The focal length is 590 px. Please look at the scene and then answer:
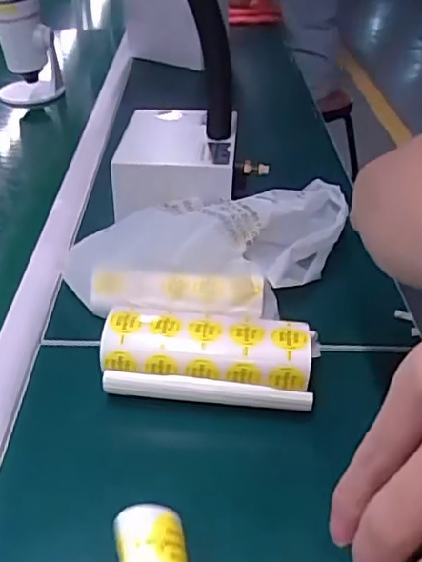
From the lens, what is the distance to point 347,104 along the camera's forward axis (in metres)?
1.660

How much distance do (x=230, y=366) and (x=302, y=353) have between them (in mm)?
55

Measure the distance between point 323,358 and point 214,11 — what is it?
40.9 cm

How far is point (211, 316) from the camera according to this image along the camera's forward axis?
48.1 centimetres

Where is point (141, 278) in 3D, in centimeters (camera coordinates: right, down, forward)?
(-6.6, -0.2, 55.1)

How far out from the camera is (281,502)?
0.426 meters

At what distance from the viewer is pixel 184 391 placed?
461mm

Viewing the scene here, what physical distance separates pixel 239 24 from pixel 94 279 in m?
1.017

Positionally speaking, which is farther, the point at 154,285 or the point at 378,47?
the point at 378,47

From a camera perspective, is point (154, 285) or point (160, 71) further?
point (160, 71)

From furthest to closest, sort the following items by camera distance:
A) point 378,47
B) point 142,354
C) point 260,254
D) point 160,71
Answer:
point 378,47 → point 160,71 → point 260,254 → point 142,354

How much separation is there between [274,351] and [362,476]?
0.257 m

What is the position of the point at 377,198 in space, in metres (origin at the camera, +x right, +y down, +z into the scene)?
(0.100, -0.050, 0.367)

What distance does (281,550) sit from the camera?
0.398 m

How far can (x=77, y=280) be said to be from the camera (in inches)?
22.27

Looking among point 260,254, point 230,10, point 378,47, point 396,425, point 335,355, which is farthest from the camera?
point 378,47

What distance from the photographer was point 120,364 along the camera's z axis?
0.459m

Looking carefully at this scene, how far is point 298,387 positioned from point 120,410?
15.7cm

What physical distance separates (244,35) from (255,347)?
1.132m

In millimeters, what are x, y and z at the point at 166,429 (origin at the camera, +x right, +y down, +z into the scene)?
(-38, 125, 495)

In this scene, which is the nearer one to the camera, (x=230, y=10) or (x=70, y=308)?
(x=70, y=308)

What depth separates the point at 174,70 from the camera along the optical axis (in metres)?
1.164

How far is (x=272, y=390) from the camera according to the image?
0.454 m
